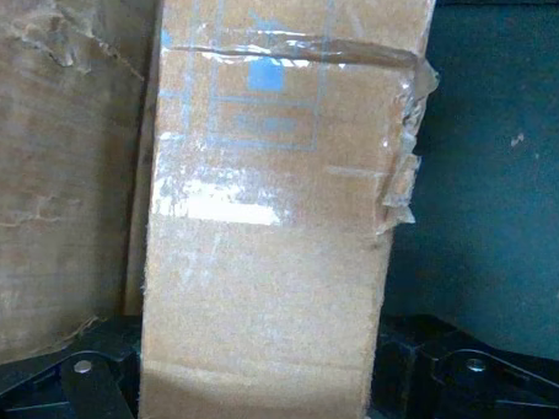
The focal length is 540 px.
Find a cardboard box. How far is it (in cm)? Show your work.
Location: (299, 76)
Endpoints: (149, 242), (388, 258)
Size in pixels = sqrt((388 - 149)^2 + (258 - 242)^2) = 240 px
Actual size: about 5.3 cm
Distance = focal length * actual size / size in pixels = 540 * 5.3 / 240 = 11.9 cm
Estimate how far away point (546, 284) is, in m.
0.210
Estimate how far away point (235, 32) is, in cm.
11.3
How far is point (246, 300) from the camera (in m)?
0.121
